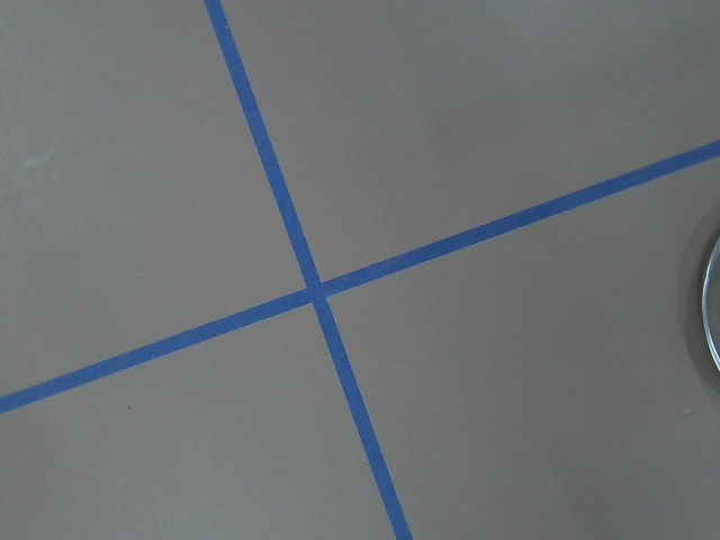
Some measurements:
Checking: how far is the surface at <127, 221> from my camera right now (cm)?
34.1 centimetres.
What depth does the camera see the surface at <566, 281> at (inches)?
13.8 inches.
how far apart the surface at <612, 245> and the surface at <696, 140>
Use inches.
3.7 inches.
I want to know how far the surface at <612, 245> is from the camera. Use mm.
351 millimetres.
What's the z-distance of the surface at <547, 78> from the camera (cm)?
35.0 centimetres.
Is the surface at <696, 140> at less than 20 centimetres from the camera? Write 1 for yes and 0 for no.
0
